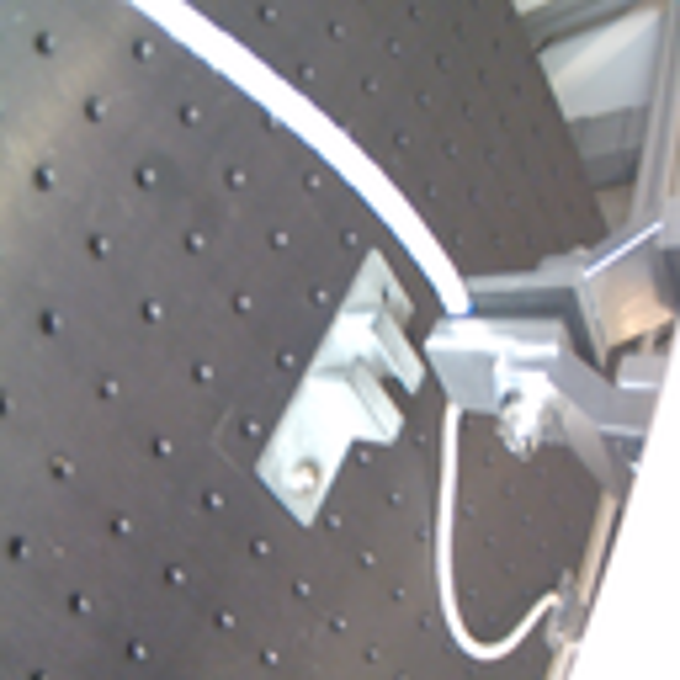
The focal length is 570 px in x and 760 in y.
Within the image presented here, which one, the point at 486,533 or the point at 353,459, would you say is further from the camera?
the point at 486,533

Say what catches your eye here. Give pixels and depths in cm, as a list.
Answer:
- bracket (347, 406): 22.5 cm

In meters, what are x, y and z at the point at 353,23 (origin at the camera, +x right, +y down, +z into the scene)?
(0.008, -0.113, 0.250)

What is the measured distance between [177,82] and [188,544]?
0.130 meters

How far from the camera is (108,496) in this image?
0.183 m

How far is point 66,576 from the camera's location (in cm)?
17.3

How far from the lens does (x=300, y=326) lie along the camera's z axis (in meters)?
0.231

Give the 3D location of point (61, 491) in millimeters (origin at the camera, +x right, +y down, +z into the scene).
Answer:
(-93, 37, 173)

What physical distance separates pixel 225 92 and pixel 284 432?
0.342 ft

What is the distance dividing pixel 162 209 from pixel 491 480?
0.678ft

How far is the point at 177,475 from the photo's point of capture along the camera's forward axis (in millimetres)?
199

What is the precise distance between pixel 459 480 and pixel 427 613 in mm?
54

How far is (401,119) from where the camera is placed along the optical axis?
0.876ft

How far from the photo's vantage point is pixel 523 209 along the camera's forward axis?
1.070ft

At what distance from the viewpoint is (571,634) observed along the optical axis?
357 mm

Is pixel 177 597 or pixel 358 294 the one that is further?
pixel 358 294

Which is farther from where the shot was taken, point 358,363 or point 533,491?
point 533,491

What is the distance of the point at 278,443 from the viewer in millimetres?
223
